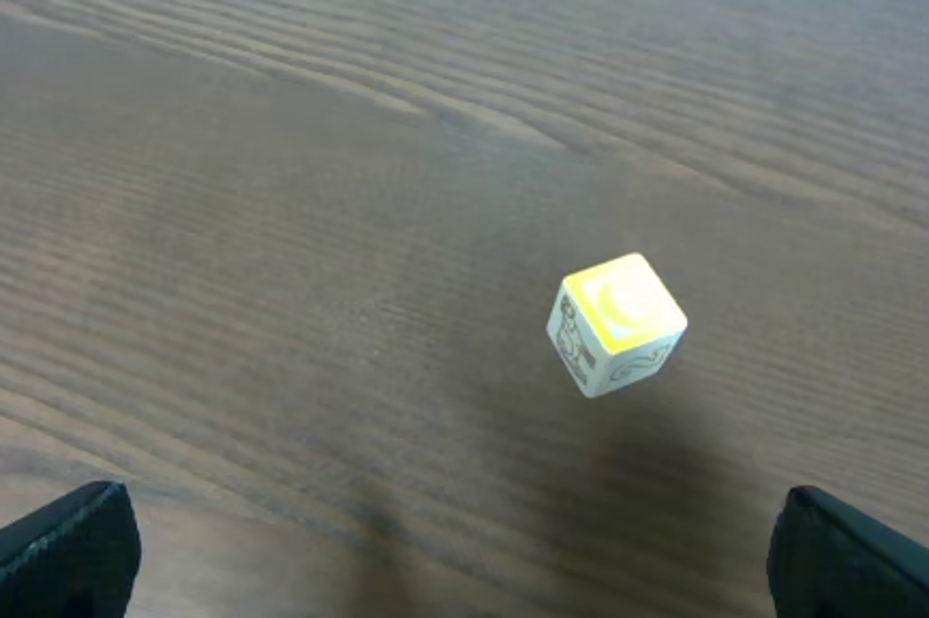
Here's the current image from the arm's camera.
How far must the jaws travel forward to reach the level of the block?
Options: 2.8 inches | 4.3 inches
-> 4.3 inches
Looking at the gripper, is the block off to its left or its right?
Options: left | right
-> right
